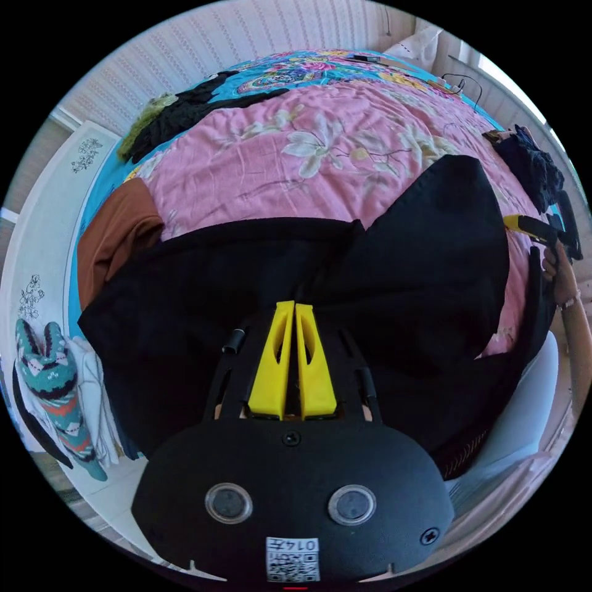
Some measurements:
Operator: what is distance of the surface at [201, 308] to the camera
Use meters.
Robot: 0.197 m, roughly.
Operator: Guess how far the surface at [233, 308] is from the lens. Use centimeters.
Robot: About 19.4 cm from the camera.
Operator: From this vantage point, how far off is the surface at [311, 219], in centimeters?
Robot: It's about 19.7 cm away.
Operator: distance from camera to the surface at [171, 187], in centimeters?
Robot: I'd estimate 25.7 cm.
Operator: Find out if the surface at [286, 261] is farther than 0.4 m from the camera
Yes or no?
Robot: no
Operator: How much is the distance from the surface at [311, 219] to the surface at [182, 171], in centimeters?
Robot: Looks like 31.8 cm.
